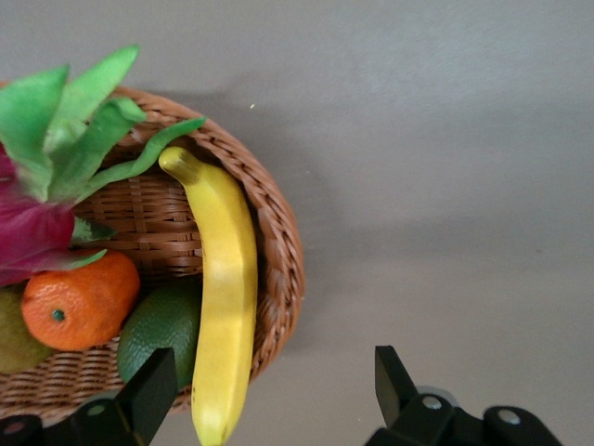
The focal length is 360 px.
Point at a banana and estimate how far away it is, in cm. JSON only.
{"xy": [213, 192], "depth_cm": 23.1}
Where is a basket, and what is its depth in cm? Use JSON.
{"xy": [145, 206], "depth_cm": 27.9}
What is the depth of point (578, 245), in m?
0.33
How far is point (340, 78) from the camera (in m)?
0.28
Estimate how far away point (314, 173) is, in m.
0.29
